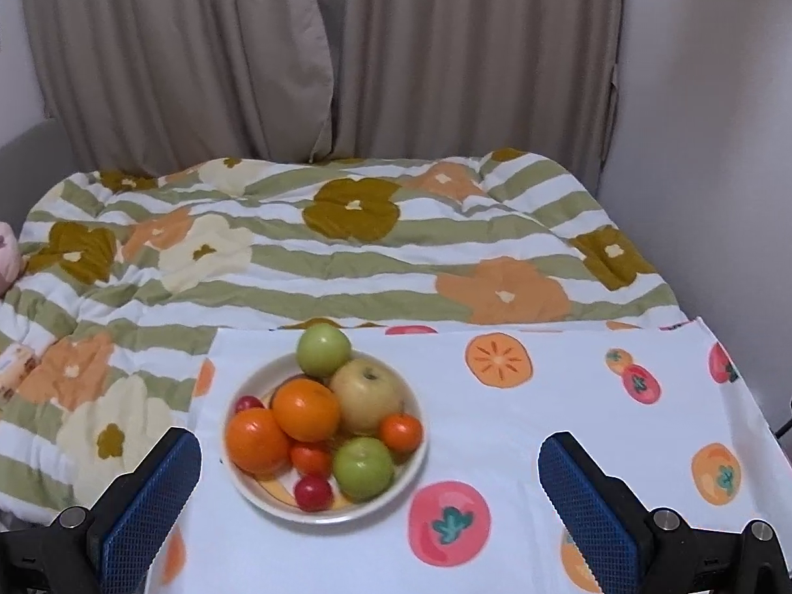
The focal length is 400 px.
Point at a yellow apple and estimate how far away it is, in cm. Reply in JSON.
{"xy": [367, 395], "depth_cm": 35.1}
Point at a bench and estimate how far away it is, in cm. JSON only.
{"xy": [506, 584], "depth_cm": 27.0}
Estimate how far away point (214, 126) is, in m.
1.19
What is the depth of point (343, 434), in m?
0.36
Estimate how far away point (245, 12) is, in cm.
90.4
